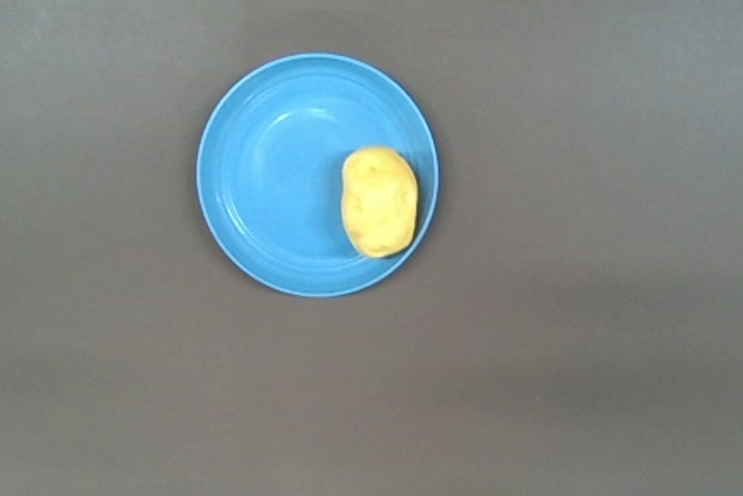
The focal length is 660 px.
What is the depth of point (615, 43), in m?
0.535
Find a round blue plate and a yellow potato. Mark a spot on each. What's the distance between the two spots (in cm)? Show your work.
Round blue plate: pixel (280, 136), depth ≈ 55.6 cm
Yellow potato: pixel (378, 178), depth ≈ 51.7 cm
Offset in the image plane ≈ 9.2 cm
Depth offset = 55.6 − 51.7 = 3.9 cm
Total distance = √(offset in the image plane² + depth offset²) = √(9.2² + 3.9²) = 10.0 cm
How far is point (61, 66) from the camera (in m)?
0.546
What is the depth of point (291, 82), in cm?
54.2
